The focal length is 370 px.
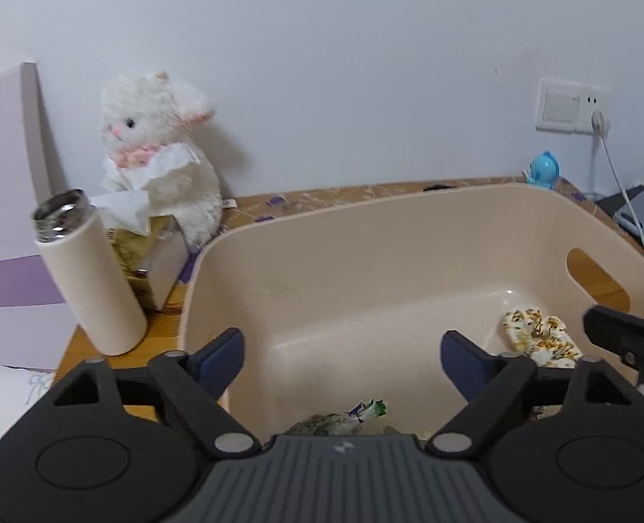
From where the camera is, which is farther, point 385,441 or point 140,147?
point 140,147

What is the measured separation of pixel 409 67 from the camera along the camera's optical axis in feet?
1.494

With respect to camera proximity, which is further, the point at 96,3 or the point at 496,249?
the point at 96,3

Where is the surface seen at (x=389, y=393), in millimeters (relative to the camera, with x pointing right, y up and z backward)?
(52, -105, -276)

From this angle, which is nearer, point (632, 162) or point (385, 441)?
point (385, 441)

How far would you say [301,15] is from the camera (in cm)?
40.4

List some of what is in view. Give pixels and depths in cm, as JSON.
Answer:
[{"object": "tissue box", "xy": [154, 248], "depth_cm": 36.4}, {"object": "white thermos", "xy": [90, 270], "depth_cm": 26.8}, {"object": "yellow-flowered scrunchie", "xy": [540, 336], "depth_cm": 26.9}, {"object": "beige plastic bin", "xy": [324, 225], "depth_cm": 27.5}, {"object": "white plush lamb", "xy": [159, 164], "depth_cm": 38.2}]

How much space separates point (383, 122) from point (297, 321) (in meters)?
0.331

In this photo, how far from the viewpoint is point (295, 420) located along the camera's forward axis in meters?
0.264

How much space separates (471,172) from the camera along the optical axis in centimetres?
56.2

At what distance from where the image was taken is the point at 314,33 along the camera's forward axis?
421 mm

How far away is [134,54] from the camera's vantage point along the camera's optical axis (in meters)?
0.409

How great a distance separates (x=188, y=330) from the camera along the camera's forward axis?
0.615 ft

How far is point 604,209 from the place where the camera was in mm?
529

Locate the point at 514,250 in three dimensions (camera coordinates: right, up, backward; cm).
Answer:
(18.2, 0.9, -31.6)

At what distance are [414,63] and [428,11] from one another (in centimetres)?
8.1

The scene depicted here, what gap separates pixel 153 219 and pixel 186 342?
10.19 inches

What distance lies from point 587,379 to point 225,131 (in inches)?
20.41
